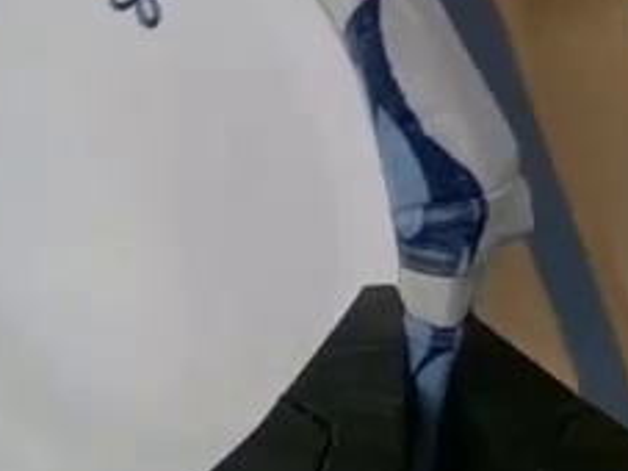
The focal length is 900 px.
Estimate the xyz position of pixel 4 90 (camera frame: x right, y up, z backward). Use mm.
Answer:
(-53, 25, -152)

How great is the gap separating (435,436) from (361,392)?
13 mm

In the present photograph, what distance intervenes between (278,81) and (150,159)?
27 mm

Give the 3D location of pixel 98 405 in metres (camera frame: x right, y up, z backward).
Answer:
(-0.038, -0.029, -0.158)

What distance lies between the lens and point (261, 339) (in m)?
0.143

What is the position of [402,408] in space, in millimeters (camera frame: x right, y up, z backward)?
(7, -14, -76)

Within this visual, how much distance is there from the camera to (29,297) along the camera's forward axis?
160mm

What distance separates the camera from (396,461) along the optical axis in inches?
2.63

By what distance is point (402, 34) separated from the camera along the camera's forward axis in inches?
3.29

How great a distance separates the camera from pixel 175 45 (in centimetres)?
13.8

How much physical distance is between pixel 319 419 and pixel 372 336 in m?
0.020

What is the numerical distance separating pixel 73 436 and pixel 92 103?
58 mm

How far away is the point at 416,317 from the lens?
3.68 inches

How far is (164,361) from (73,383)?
19mm

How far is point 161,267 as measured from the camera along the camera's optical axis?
149mm

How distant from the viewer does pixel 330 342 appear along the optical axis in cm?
9.0

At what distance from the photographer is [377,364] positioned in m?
0.084

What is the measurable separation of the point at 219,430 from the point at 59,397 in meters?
0.032
